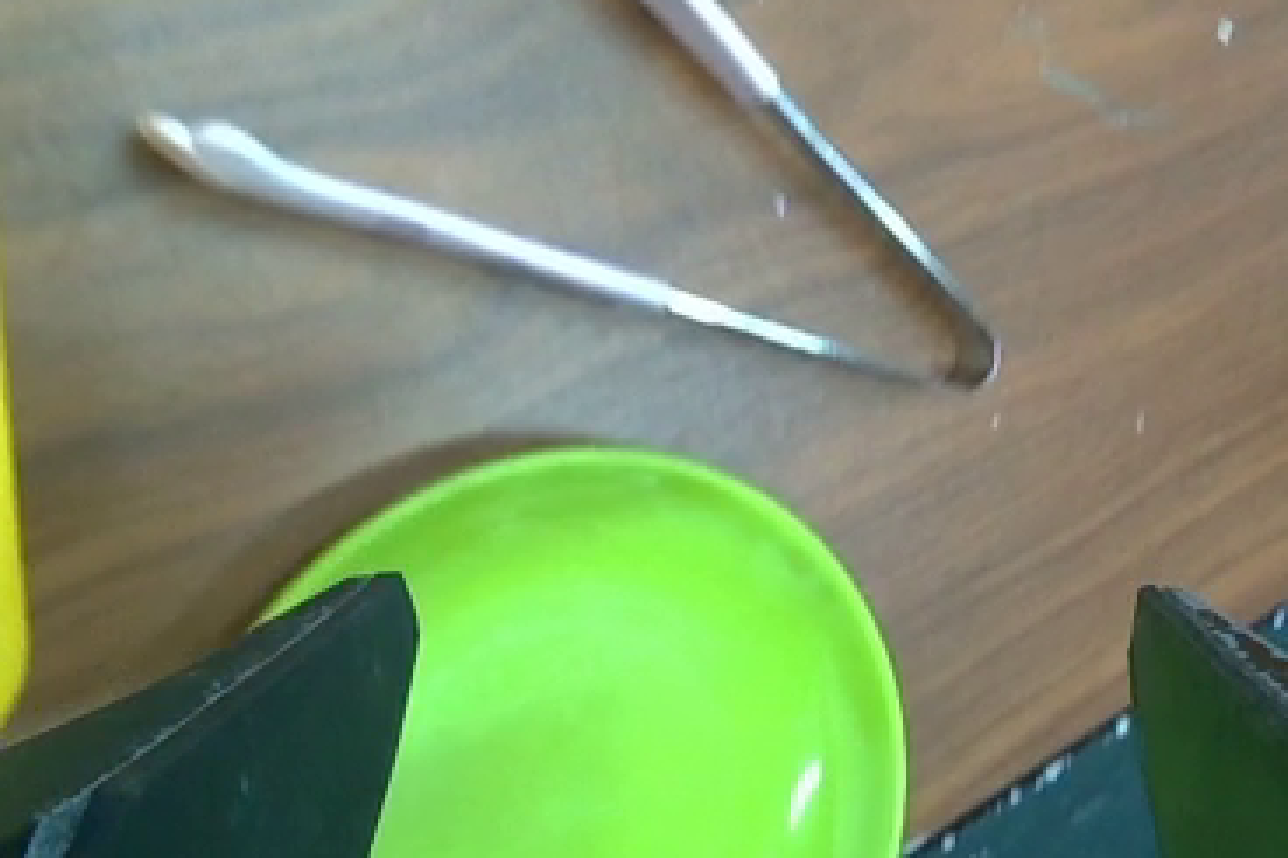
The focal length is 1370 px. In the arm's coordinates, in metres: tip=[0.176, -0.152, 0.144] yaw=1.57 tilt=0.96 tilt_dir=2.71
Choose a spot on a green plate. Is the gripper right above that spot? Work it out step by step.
Green plate: pixel (645, 807)
Going straight down, the gripper lands at: (460, 512)
Offset right in the image ≈ 0.043 m
Offset up in the image ≈ -0.065 m
Image right, in the arm's axes = (cos(yaw), sin(yaw)) = (cos(1.57), sin(1.57)) = (0.001, 1.000)
Image up, in the arm's axes = (-sin(yaw), cos(yaw)) = (-1.000, 0.001)
Move = offset right * image right + offset up * image up = 0.043 * (0.001, 1.000) + (-0.065) * (-1.000, 0.001) = (0.065, 0.043) m
Goal = tip + move = (0.176, -0.152) + (0.065, 0.043) = (0.241, -0.109) m
Length of the move = sqrt(0.065^2 + 0.043^2) = 0.078 m
Lined up (within 0.02 m)? 0.078 >= 0.02, so no
